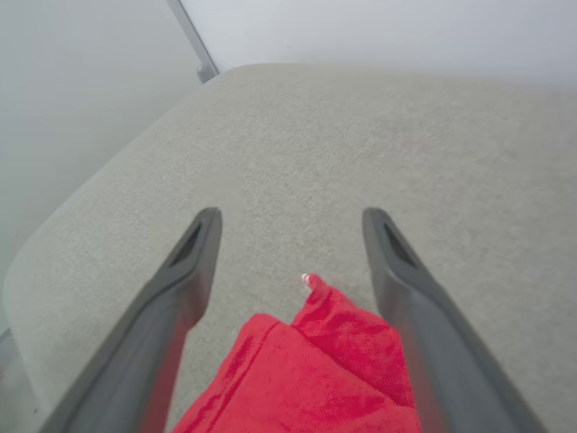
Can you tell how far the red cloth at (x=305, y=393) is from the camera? About 7.6 inches.
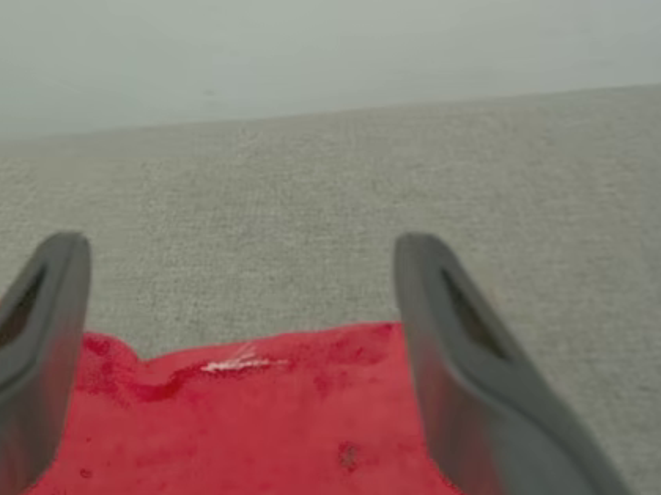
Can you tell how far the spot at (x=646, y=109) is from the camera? About 15.1 inches.
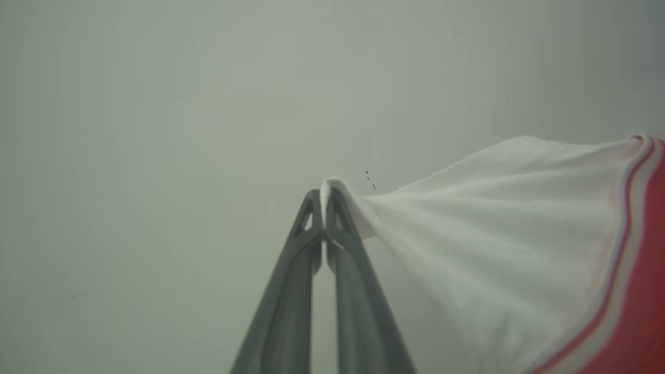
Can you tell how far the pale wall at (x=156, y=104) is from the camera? About 16.0 inches.
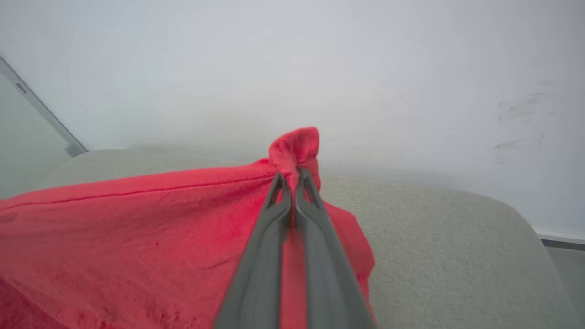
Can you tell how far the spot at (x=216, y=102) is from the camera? About 22.6 inches.
